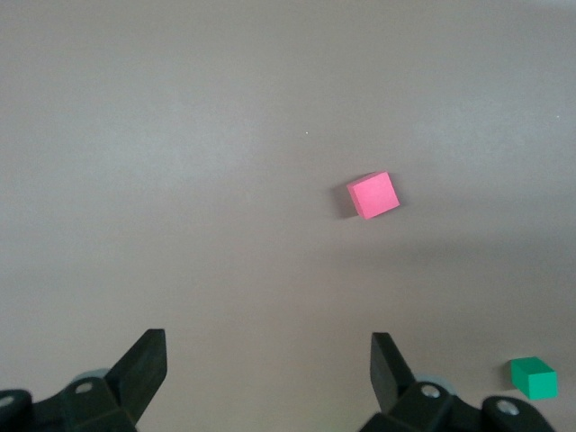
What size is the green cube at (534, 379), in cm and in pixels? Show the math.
True size ≈ 7.1 cm
Endpoints: (533, 357), (535, 398)
Size in the image = √((535 − 533)² + (398 − 357)²) = 41 px
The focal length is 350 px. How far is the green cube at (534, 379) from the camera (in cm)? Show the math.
Distance from the camera = focal length × true size / size in the image = 350 × 7.1 / 41 = 60.6 cm
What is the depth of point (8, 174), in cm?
61.7
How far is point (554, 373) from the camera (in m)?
0.610
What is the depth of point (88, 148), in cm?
61.0
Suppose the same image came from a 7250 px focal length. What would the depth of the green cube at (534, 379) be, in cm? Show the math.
Distance from the camera = focal length × true size / size in the image = 7250 × 7.1 / 41 = 1255.5 cm
